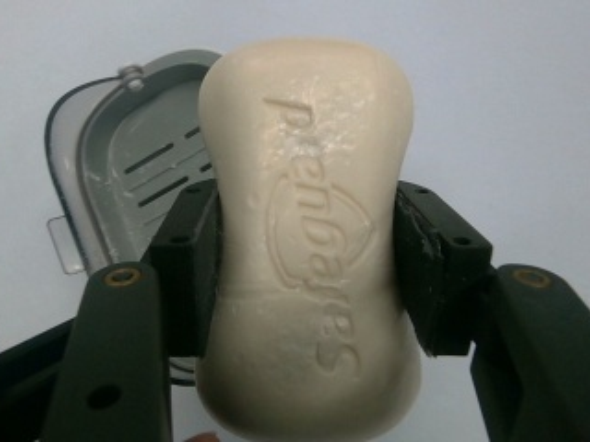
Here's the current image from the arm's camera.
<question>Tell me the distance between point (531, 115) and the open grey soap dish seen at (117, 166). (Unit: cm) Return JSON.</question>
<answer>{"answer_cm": 21.3}</answer>
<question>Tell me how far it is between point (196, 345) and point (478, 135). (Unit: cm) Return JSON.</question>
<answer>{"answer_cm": 19.1}</answer>
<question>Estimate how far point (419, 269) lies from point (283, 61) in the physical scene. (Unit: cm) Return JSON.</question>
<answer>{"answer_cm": 5.6}</answer>
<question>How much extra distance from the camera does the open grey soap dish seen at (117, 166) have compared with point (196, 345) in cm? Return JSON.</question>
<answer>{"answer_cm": 9.1}</answer>
